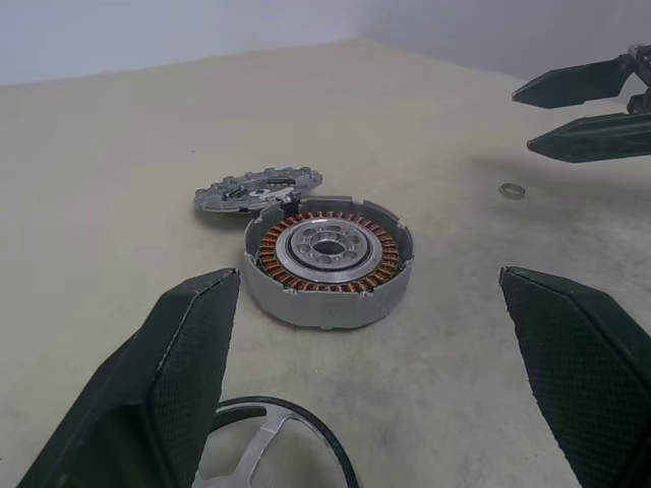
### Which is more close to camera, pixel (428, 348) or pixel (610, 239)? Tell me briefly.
Pixel (428, 348) is in front.

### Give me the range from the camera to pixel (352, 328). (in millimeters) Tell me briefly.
Maybe 205 mm.

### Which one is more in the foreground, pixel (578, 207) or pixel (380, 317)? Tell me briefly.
Pixel (380, 317) is closer to the camera.

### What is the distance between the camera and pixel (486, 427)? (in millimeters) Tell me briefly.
Close to 165 mm.

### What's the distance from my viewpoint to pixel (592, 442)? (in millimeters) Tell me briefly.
Pixel (592, 442) sits about 67 mm away.

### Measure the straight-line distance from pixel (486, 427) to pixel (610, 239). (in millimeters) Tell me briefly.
Estimated: 194 mm.

